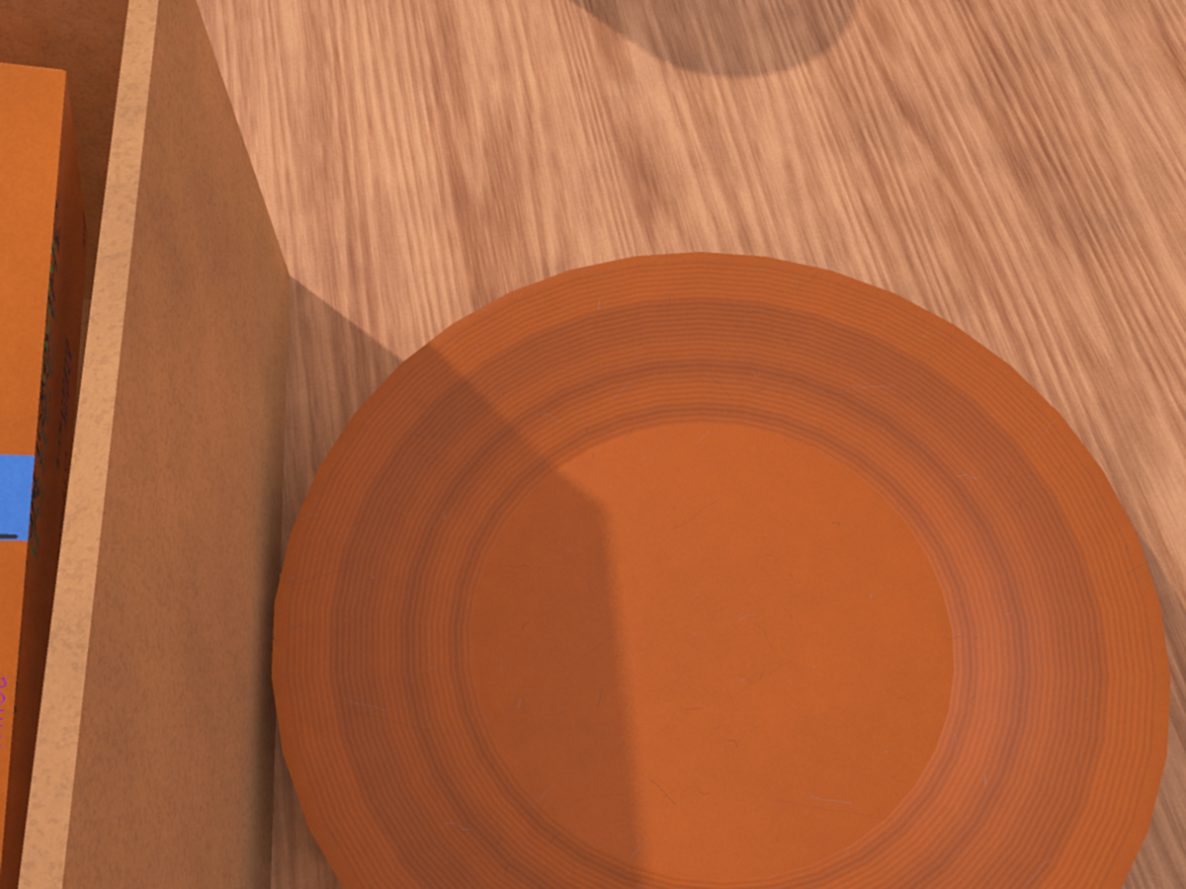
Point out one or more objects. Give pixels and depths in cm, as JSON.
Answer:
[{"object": "plate", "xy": [717, 604], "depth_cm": 30.8}]

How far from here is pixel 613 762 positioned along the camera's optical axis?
0.29 m

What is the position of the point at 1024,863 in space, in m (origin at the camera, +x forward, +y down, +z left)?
(0.268, 0.089, -0.091)

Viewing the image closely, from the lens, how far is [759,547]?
1.036 feet

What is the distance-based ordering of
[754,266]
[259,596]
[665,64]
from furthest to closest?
[665,64] > [754,266] > [259,596]

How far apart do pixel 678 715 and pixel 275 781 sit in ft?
0.31

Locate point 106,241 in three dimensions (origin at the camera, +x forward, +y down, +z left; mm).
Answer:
(216, -35, 83)

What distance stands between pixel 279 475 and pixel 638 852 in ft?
0.43

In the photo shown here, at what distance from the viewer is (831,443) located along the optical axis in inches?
12.95

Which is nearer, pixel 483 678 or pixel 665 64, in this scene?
pixel 483 678

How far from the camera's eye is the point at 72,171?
0.25 meters

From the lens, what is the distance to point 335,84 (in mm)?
399

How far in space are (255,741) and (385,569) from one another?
1.98 inches

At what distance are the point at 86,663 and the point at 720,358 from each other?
7.73 inches

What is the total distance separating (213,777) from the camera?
9.47 inches

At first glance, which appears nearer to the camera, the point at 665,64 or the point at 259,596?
the point at 259,596

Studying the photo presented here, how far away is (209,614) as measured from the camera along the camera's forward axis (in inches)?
9.70

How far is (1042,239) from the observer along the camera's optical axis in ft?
1.21
